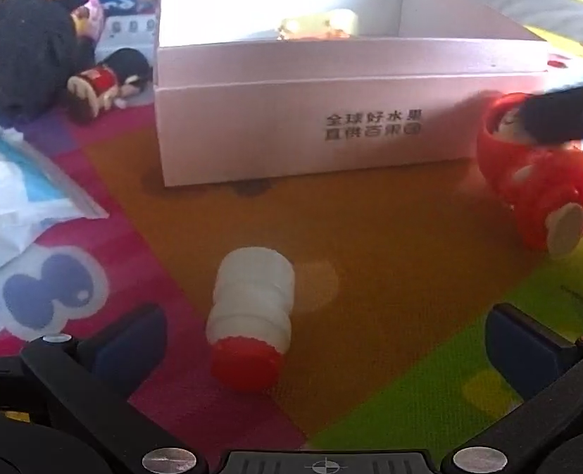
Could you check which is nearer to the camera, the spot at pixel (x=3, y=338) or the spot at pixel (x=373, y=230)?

spot at pixel (x=3, y=338)

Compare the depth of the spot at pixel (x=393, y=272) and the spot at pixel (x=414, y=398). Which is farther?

spot at pixel (x=393, y=272)

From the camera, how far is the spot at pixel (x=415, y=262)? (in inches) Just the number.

8.3

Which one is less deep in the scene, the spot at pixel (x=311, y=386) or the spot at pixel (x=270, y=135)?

spot at pixel (x=311, y=386)

